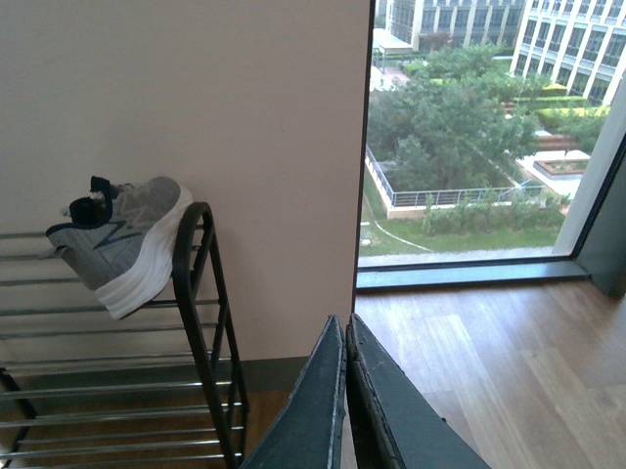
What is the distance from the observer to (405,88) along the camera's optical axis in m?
0.873

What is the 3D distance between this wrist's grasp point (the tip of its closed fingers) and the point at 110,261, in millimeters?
354

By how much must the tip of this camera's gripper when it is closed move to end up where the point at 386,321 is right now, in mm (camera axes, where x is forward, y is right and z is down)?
(983, 197, 209)

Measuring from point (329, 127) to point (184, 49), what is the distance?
8.39 inches

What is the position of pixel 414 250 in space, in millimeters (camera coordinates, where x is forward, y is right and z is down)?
(1172, 304, 35)

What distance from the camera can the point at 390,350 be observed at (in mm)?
1007

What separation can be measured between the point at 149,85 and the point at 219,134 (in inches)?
4.18

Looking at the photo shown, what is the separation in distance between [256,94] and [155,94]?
0.133 metres

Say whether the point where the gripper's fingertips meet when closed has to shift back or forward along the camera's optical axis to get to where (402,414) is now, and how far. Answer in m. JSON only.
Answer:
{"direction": "back", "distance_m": 0.034}

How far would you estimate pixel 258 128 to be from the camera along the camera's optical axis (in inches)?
21.53

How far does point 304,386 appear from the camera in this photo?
72 mm

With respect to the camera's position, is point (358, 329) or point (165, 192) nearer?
point (358, 329)

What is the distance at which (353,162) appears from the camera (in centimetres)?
59.3

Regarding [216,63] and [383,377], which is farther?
[216,63]

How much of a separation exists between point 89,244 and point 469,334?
3.160 feet

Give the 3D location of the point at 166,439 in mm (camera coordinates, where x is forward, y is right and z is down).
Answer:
(802, -304, 416)

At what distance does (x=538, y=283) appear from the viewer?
1217mm

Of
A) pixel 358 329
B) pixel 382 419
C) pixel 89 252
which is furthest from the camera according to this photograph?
pixel 89 252

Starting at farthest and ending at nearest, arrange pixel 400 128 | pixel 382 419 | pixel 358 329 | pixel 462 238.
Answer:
pixel 462 238 → pixel 400 128 → pixel 358 329 → pixel 382 419

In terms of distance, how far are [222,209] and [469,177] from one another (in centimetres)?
72.2

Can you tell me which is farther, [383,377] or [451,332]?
[451,332]

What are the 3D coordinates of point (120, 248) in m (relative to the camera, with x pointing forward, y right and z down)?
(0.396, -0.196, 0.010)

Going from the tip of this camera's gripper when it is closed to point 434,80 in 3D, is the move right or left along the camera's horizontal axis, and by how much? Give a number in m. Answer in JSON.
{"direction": "right", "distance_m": 0.266}

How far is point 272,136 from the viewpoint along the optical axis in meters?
0.555

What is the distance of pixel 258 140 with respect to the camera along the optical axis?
557mm

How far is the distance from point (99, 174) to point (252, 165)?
0.220m

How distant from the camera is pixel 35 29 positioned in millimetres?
458
